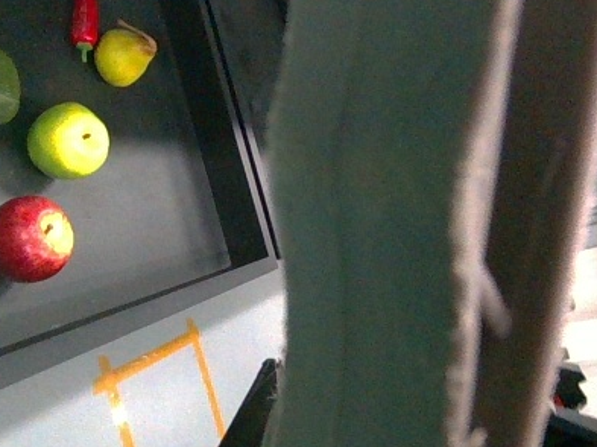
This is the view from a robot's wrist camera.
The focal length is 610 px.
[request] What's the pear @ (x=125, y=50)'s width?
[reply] 65 mm
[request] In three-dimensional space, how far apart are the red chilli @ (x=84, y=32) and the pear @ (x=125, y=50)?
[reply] 53 mm
